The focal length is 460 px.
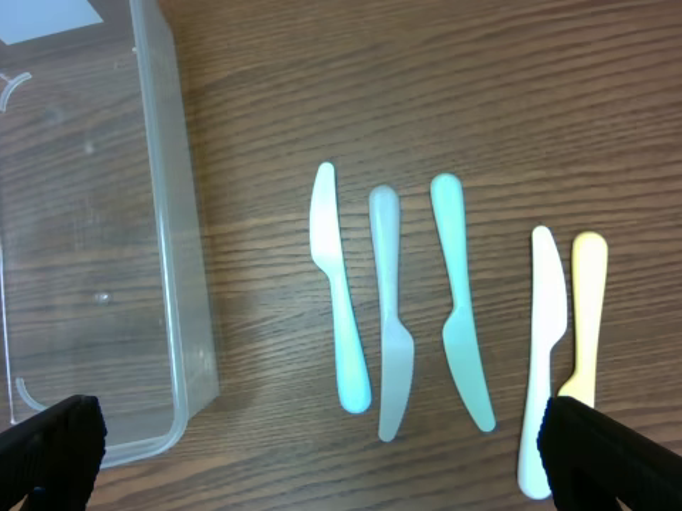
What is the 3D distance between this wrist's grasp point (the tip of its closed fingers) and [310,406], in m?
0.23

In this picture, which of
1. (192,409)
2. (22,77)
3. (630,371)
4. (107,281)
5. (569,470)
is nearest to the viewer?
(569,470)

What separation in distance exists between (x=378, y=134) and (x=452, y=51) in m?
0.08

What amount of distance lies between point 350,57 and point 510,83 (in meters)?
0.12

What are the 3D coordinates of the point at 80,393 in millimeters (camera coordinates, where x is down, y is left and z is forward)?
(102, 192, 327)

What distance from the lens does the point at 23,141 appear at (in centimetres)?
35.6

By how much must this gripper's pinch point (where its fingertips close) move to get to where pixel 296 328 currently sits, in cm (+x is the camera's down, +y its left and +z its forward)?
(1.7, 2.6, 23.1)

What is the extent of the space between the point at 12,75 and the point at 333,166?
0.925 feet

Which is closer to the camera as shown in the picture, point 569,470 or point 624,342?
point 569,470

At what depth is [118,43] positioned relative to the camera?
0.36 m

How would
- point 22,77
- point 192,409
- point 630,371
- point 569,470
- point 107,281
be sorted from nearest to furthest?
point 569,470 < point 192,409 < point 630,371 < point 107,281 < point 22,77

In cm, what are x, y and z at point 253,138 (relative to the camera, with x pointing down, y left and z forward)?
(-8.9, 6.7, 34.7)

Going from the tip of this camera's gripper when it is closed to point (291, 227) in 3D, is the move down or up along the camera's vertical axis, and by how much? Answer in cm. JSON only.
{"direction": "up", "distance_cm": 5.5}

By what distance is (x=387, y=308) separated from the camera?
321 millimetres

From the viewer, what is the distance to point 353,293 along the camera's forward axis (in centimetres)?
32.7

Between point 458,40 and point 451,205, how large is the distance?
128 mm

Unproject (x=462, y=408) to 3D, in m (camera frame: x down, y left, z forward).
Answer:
(0.102, -0.081, 0.313)

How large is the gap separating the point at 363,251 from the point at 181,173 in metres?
0.14

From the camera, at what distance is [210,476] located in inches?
12.36

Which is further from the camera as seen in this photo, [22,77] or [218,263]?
[22,77]

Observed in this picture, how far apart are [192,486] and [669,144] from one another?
1.339 feet

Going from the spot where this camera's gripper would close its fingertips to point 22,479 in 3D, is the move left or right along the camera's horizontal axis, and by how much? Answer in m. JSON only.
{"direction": "left", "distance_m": 0.044}

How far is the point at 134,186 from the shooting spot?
1.137ft

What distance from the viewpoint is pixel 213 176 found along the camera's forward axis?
13.55 inches

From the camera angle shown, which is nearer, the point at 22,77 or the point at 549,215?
the point at 549,215

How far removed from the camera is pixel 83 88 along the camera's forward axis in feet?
1.18

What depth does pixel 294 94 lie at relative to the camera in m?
0.35
